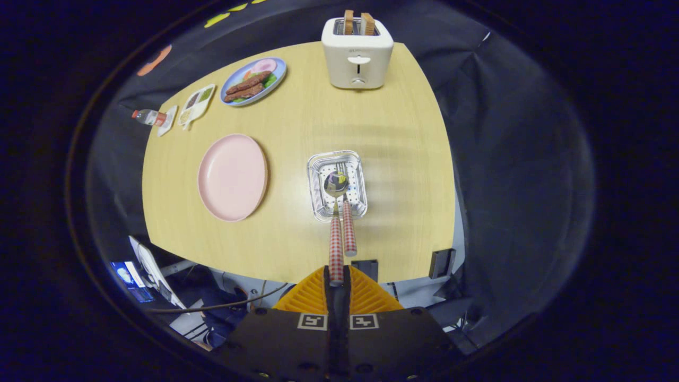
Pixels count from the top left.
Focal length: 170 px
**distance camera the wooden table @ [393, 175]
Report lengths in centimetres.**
32.5 centimeters

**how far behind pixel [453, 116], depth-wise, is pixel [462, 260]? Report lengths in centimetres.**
12.8 centimeters

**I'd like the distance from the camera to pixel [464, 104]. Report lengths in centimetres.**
58.6 centimeters

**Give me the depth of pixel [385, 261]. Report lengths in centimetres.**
31.2 centimeters

